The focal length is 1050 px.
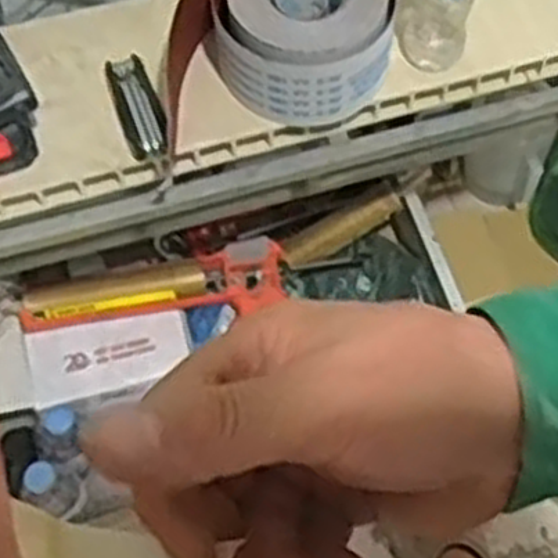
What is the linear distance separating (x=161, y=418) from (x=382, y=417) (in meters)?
0.057

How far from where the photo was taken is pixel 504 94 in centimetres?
110.9

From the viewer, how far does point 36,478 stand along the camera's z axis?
1.205 metres

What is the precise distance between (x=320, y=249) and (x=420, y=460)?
43.17 inches

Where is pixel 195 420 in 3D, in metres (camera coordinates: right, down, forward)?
(-0.020, 0.036, 0.276)

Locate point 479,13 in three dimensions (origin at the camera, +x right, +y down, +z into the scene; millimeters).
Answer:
(210, -279, 1069)

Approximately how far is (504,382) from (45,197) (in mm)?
792

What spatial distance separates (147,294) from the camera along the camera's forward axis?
1324 mm

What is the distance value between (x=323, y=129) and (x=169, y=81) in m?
0.160

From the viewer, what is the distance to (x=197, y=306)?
1331 millimetres

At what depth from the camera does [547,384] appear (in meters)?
0.296

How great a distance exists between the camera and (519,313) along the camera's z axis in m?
0.309

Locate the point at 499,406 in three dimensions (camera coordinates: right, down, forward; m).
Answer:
(0.062, 0.036, 0.293)

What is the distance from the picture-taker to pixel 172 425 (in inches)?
10.85

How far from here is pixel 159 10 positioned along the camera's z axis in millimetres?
1079

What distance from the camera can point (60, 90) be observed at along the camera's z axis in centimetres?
104.8

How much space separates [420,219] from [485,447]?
108.1cm

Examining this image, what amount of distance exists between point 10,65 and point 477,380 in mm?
752
